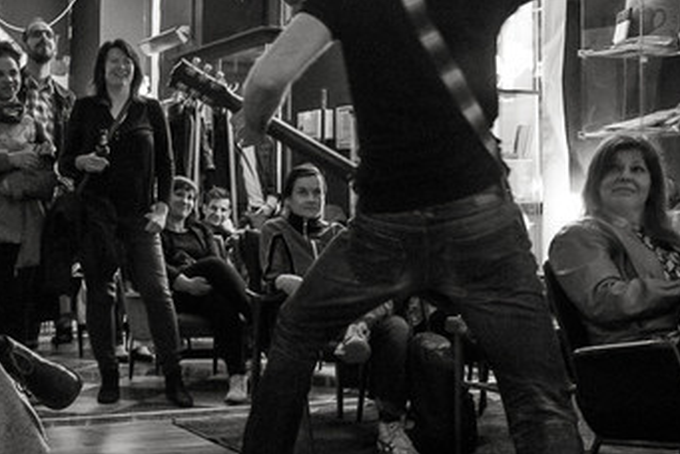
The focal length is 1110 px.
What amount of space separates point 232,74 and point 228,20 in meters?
0.62

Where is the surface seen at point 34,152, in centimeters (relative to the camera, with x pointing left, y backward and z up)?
(131, -466, 32)

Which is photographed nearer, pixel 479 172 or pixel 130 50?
pixel 479 172

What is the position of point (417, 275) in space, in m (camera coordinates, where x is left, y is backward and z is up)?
(-0.15, -2.18, -0.09)

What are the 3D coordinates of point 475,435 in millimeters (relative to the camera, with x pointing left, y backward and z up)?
(-458, -3882, -709)

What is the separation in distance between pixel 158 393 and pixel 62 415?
692 mm

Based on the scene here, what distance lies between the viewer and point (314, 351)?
7.92 ft

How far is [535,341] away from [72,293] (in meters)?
3.60

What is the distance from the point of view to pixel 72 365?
20.1ft

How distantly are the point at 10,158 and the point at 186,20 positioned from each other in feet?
16.4

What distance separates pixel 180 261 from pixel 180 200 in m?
0.40

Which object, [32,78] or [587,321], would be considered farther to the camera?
[32,78]

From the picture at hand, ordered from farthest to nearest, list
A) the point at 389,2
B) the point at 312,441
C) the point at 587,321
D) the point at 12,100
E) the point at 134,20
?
the point at 134,20, the point at 12,100, the point at 312,441, the point at 587,321, the point at 389,2

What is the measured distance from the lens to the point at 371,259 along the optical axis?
7.30 ft

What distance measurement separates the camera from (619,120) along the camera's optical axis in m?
5.01

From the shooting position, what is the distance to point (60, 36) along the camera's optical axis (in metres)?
11.2

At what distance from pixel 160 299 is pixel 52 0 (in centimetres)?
726

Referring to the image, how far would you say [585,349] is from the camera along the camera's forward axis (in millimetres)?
2775

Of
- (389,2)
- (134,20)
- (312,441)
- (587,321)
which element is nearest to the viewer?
(389,2)

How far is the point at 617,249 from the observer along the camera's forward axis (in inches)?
122

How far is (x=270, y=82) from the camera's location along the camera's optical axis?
2150 mm

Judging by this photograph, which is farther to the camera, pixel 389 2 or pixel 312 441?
pixel 312 441

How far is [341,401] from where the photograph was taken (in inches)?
180
